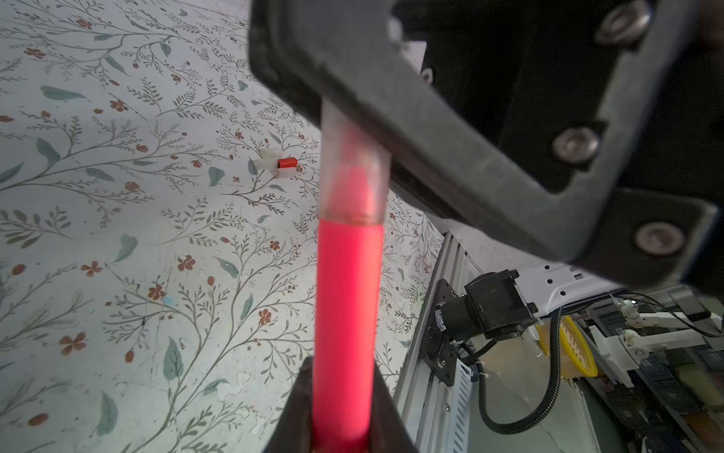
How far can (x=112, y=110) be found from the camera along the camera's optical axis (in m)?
0.291

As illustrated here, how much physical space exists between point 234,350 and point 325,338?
0.754 feet

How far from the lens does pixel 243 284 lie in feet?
0.928

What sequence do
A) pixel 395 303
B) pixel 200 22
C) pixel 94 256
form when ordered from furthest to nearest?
1. pixel 200 22
2. pixel 395 303
3. pixel 94 256

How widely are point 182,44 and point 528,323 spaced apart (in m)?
0.669

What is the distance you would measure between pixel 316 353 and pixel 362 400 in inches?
0.65

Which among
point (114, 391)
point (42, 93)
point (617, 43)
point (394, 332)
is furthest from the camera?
point (394, 332)

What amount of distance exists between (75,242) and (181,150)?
0.149 meters

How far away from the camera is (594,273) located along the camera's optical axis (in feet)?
0.199

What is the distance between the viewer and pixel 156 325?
219mm

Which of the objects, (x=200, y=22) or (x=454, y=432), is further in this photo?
(x=200, y=22)

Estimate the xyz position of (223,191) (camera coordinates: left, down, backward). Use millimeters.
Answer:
(151, -39, -329)

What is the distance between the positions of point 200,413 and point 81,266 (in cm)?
14.9

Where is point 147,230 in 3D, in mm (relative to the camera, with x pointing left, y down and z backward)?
(192, 6, -252)

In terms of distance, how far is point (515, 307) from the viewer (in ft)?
1.152

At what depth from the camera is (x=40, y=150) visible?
230 millimetres

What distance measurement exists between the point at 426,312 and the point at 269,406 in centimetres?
31.2

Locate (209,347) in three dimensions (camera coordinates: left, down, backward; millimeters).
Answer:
(121, 107, -234)

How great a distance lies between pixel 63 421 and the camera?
0.164 metres

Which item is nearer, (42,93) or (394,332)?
(42,93)

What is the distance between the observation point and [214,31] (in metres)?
0.502

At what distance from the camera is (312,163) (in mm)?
480

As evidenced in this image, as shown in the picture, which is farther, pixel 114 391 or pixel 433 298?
pixel 433 298
